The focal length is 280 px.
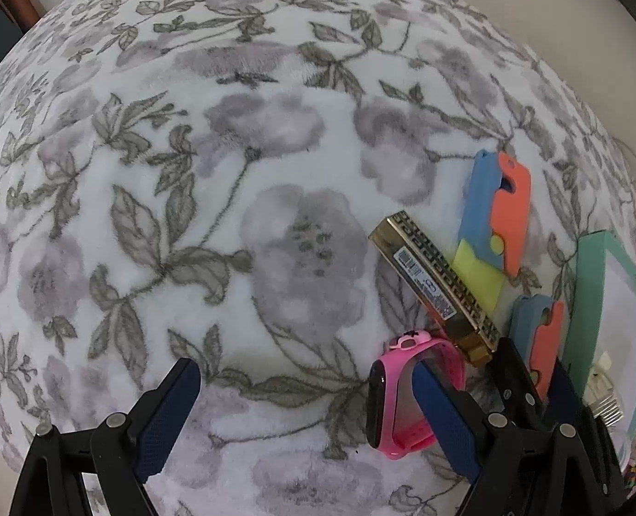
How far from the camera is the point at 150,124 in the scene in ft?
0.450

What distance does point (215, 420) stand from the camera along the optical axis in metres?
0.117

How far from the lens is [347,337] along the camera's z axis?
0.429 feet

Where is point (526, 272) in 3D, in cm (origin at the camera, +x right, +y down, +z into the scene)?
(13.5, 0.6, 14.7)

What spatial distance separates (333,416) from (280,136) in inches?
5.85

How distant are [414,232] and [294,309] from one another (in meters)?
0.066

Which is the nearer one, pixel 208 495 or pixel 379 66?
pixel 208 495

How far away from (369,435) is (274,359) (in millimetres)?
61

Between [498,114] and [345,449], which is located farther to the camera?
[498,114]

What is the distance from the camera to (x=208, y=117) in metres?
0.141

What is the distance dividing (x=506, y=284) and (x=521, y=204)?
0.161 ft

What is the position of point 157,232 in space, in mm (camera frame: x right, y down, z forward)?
(-82, -15, 129)

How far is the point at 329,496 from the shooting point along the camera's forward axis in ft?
0.377

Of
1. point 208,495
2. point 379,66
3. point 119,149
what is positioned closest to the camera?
point 208,495

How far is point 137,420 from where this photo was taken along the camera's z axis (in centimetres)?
6.4

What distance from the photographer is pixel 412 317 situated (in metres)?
0.135

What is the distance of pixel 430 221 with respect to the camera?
0.474ft

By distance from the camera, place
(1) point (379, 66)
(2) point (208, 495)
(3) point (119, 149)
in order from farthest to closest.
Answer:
1. (1) point (379, 66)
2. (3) point (119, 149)
3. (2) point (208, 495)

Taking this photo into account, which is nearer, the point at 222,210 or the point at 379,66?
the point at 222,210

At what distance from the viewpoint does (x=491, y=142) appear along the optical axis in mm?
159

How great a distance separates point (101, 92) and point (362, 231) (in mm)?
217

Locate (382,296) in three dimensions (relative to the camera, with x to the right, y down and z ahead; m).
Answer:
(0.032, 0.019, 0.136)

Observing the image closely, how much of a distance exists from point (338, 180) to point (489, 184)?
0.085 meters
